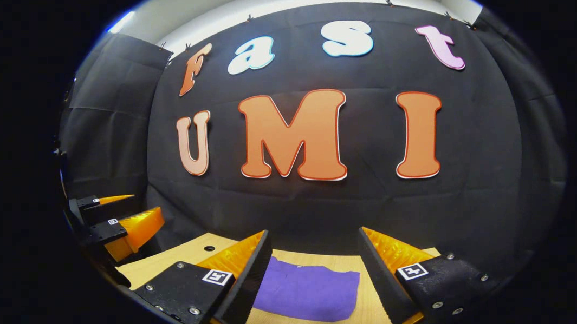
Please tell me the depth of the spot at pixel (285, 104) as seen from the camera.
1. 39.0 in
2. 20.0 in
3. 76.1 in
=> 2
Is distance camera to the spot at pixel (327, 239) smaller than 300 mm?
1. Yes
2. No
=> 2
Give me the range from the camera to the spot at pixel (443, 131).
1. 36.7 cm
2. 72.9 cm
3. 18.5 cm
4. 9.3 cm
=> 1
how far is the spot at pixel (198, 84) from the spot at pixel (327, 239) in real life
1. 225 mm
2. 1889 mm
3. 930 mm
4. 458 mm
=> 3
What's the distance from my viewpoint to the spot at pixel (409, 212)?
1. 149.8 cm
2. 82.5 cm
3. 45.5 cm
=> 3
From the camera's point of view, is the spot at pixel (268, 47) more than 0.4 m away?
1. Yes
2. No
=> 1
